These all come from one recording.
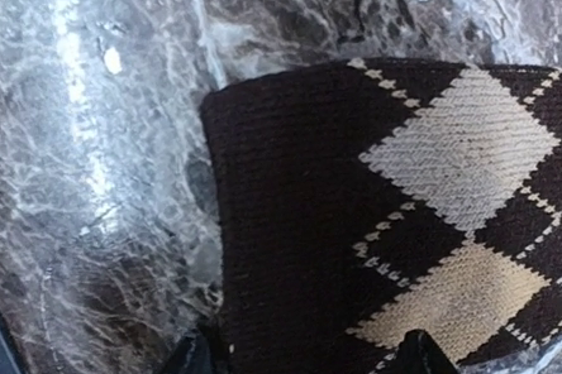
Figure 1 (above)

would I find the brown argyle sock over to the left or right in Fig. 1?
right

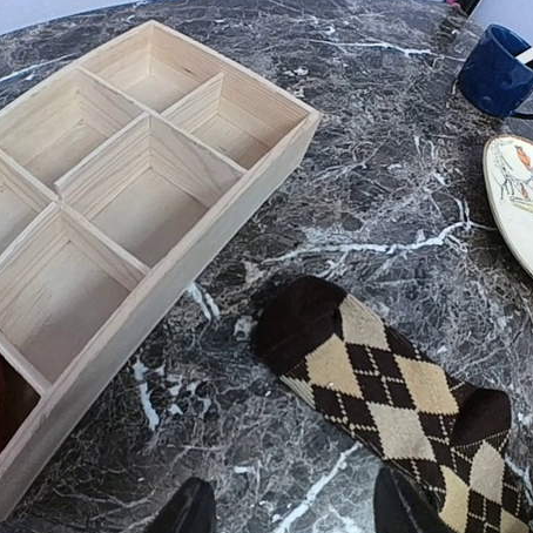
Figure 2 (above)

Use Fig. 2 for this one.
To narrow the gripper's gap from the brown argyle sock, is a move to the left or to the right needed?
right

